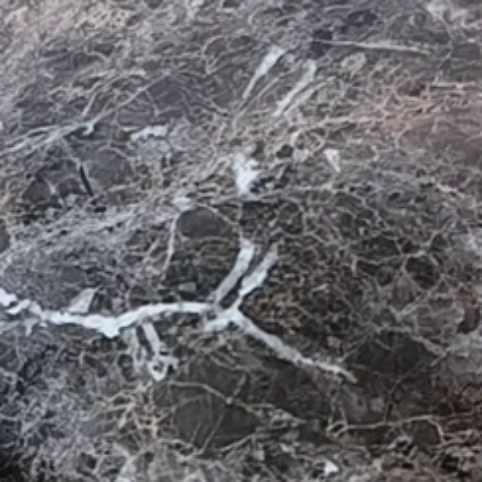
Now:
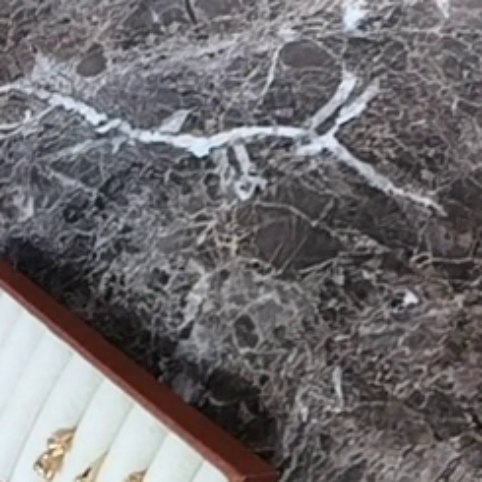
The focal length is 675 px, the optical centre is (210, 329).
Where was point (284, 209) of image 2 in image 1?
[198, 388]
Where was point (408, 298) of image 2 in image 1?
[328, 467]
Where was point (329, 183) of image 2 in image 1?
[239, 359]
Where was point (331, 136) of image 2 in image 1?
[236, 309]
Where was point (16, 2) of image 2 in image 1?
out of view
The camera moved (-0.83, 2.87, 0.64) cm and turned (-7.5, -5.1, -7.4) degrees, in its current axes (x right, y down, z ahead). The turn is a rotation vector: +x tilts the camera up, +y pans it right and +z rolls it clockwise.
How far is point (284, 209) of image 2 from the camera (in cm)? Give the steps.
In image 1: (198, 388)
Lens distortion: small
Without the rotation = (198, 388) rotated by (7.5, 5.1, 7.4) degrees = (256, 302)
Disparity in y = 302 - 209 = 93 px
Pixels from centre = 302 - 329 = -27 px
Depth = (focal length * move down - pixels from centre * move ahead) / disparity = (675 * 2.87 - (-27) * 0.64) / 93 = (1937.25 - (-17.28)) / 93 = 1954.53 / 93 = 21.0 cm
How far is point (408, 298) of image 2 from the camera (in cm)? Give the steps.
In image 1: (328, 467)
Lens distortion: too large to triangulate
Estimated depth: about 18.2 cm
